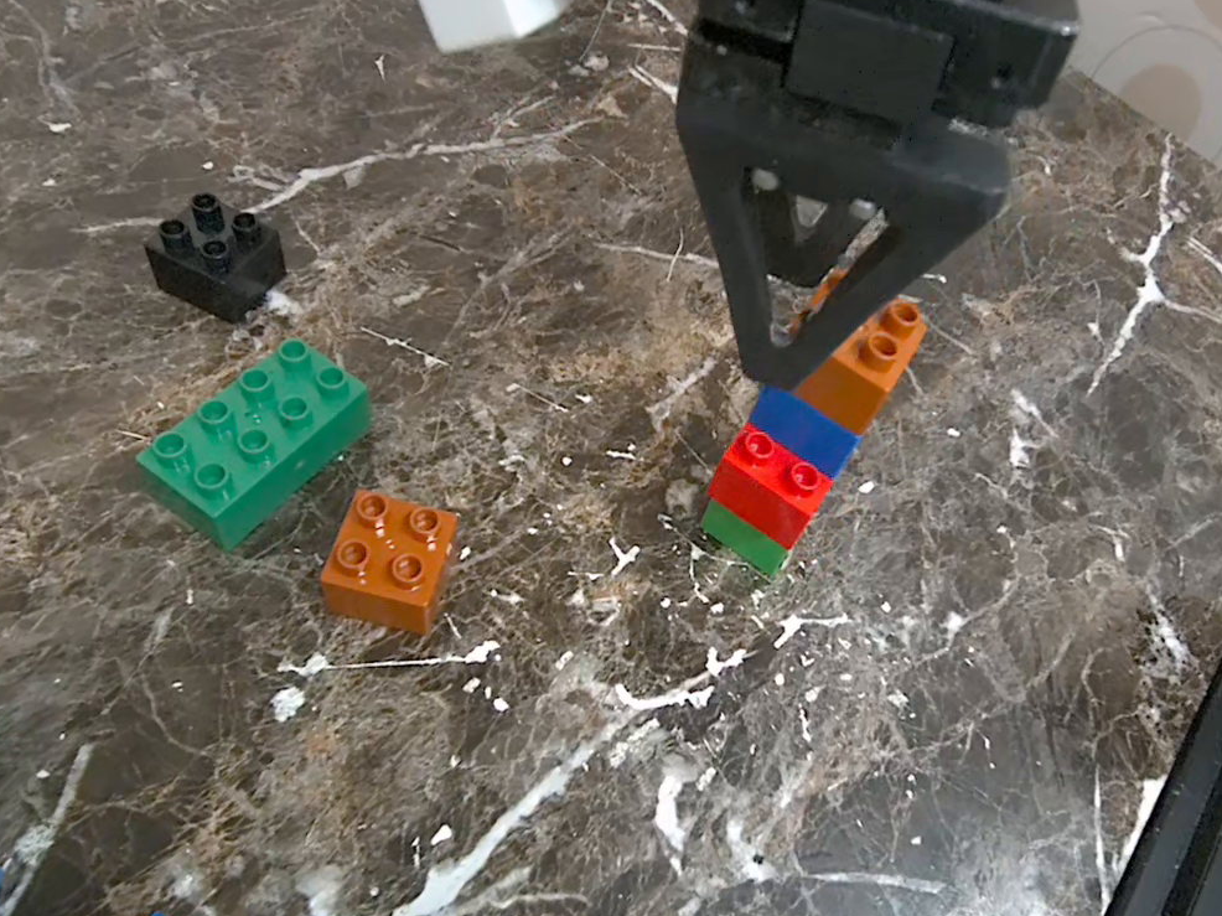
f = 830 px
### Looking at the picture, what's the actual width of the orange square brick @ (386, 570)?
The true width of the orange square brick @ (386, 570) is 33 millimeters.

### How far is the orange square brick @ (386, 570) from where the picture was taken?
The orange square brick @ (386, 570) has a depth from the camera of 248 millimeters.

